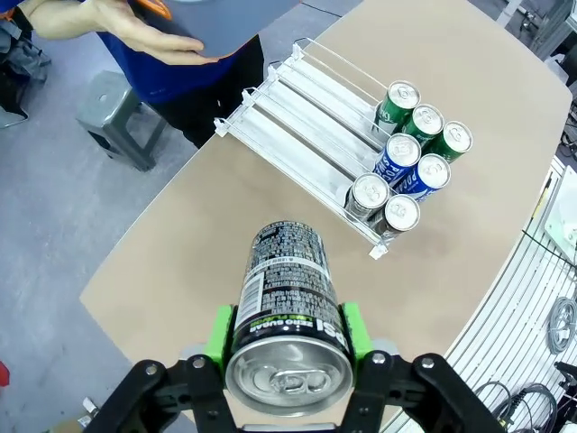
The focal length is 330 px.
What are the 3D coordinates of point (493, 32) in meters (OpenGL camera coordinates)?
(0.544, 0.498, -0.641)

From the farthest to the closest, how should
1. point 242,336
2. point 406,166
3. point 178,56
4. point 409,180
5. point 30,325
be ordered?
point 30,325 → point 409,180 → point 406,166 → point 178,56 → point 242,336

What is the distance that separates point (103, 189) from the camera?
4.931 ft

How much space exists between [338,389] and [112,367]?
5.396 ft

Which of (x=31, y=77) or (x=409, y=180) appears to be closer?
(x=409, y=180)

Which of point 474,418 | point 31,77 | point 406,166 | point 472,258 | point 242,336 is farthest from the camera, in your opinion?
point 31,77

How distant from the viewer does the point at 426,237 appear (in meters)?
0.553

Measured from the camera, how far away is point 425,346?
0.518 metres

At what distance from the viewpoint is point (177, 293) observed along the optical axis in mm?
545

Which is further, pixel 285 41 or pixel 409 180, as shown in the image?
pixel 285 41

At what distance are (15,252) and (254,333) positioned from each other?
2094 millimetres

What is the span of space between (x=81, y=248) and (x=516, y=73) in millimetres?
1915

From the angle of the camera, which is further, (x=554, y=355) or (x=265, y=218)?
(x=554, y=355)

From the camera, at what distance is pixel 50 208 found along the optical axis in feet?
4.866

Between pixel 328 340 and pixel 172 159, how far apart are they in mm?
1578

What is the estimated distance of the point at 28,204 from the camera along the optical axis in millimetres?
1489

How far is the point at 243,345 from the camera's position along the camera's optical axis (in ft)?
0.351

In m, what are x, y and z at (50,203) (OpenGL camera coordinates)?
(-1.350, 0.087, -1.490)

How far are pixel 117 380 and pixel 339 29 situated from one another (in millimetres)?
1688

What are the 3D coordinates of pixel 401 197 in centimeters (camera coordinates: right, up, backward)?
(15.8, 3.1, -43.9)

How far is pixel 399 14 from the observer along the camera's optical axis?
64.7cm

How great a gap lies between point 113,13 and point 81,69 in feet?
6.394

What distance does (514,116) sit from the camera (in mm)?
595
